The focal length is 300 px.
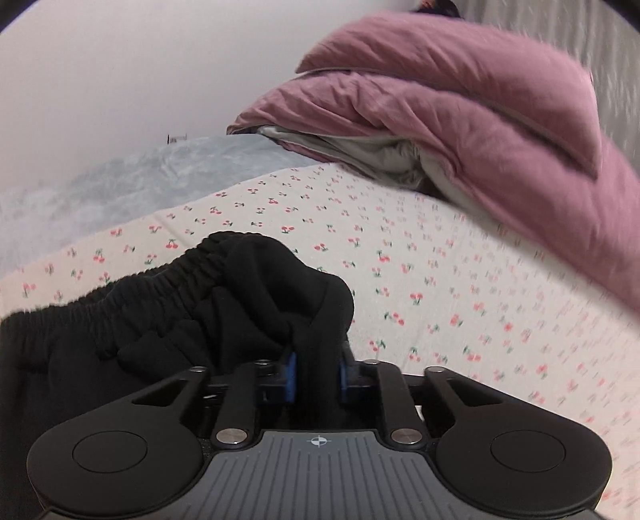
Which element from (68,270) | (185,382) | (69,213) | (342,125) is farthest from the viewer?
(342,125)

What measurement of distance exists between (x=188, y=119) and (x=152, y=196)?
97.4cm

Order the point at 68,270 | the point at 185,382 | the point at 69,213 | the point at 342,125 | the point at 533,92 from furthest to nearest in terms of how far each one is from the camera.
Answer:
the point at 342,125 → the point at 533,92 → the point at 69,213 → the point at 68,270 → the point at 185,382

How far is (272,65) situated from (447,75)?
3.641 feet

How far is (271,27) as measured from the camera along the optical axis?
1.02m

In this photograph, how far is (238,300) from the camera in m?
0.17

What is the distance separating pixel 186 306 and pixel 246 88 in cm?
135.1

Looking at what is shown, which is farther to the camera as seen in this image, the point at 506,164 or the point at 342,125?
the point at 342,125

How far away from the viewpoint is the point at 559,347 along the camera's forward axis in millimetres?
248

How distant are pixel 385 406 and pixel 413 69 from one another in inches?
22.74

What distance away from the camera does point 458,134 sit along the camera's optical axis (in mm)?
423

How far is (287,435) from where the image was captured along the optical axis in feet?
0.20

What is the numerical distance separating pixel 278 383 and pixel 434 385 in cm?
5.0

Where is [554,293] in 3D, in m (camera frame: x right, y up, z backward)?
(0.345, -0.026, -0.339)

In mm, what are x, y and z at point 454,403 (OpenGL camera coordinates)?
(36, -34, -68)

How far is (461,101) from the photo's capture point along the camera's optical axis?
1.343 ft

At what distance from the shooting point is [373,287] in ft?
0.89

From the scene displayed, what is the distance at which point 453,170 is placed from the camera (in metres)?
0.46

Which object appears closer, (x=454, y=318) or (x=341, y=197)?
(x=454, y=318)

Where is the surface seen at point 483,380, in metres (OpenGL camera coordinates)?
(0.131, -0.085, -0.204)

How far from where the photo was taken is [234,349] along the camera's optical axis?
15.1cm

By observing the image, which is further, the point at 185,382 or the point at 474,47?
the point at 474,47

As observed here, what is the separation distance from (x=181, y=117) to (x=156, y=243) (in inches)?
42.02
